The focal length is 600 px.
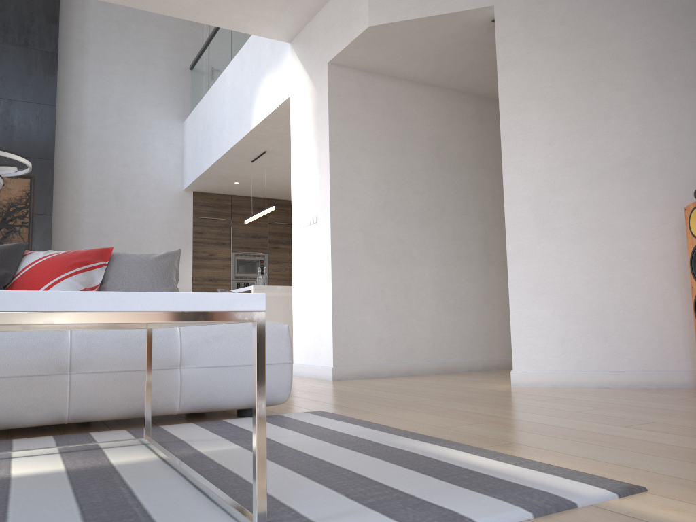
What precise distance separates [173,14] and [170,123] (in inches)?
166

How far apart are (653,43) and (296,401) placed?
3036mm

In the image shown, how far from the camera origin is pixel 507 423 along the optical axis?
2352 mm

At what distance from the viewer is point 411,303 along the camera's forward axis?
4.95m

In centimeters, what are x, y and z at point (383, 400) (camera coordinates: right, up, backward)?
(19, -74, -318)

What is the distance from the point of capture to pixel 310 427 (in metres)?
2.26

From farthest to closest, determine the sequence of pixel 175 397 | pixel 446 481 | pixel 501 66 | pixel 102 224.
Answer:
pixel 102 224 → pixel 501 66 → pixel 175 397 → pixel 446 481

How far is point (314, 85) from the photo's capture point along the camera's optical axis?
16.5 ft

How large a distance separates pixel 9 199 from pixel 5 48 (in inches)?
77.9

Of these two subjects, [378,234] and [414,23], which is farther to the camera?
[378,234]

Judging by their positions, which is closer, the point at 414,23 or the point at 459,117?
the point at 414,23

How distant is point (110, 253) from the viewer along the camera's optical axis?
313 centimetres

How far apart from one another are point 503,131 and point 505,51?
54 centimetres

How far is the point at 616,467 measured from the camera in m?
1.59

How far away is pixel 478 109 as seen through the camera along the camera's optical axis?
5549mm

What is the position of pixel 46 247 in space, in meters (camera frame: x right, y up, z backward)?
(-3.87, 0.18, -7.75)

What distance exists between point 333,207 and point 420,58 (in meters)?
1.37

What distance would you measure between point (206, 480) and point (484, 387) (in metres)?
2.68

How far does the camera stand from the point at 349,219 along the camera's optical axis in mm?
4759

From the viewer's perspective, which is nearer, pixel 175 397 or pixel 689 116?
pixel 175 397

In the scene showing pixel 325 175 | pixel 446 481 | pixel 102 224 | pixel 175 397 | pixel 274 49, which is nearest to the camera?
pixel 446 481

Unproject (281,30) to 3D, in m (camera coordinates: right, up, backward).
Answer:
(-0.58, 2.02, -5.29)

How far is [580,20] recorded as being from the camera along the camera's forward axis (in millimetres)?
3843
